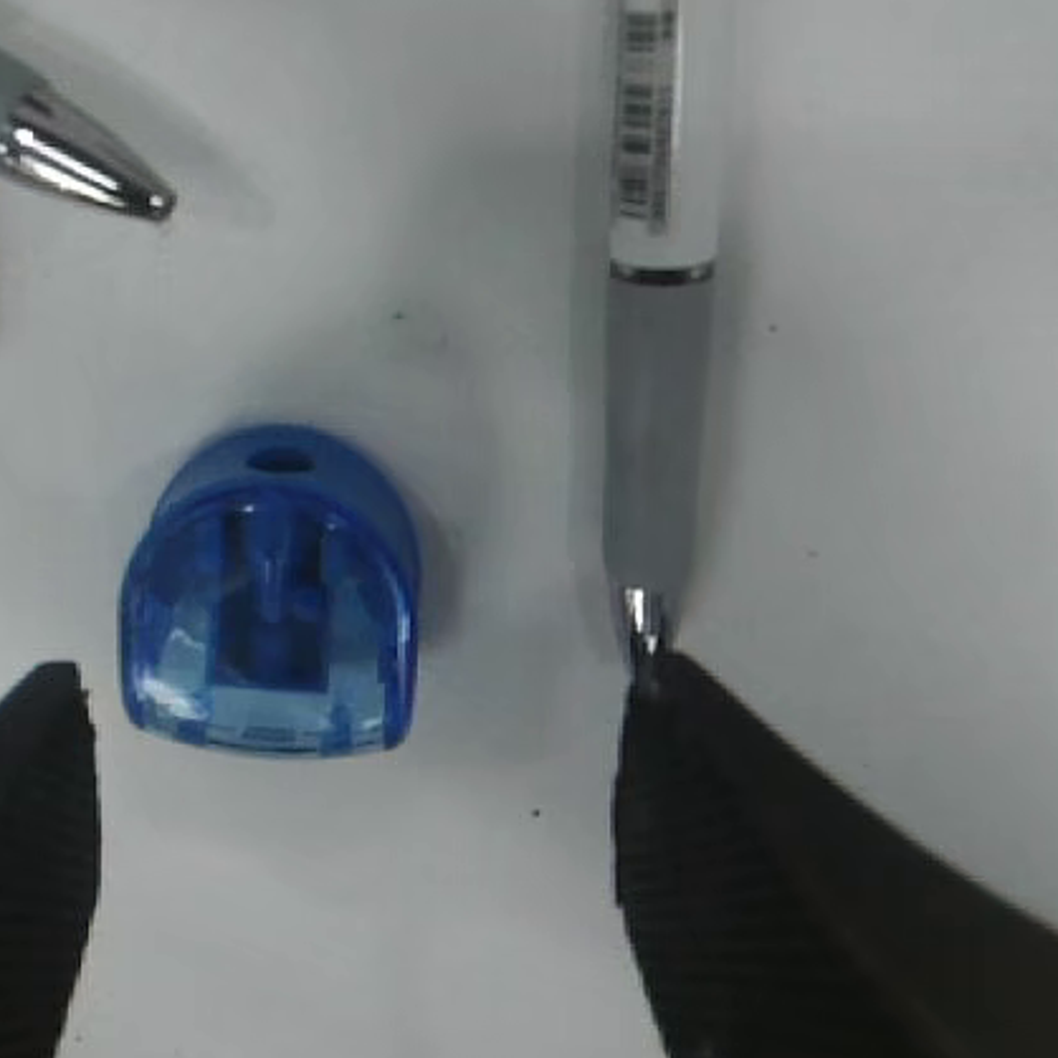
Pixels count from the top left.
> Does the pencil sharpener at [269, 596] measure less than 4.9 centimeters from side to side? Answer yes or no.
Yes
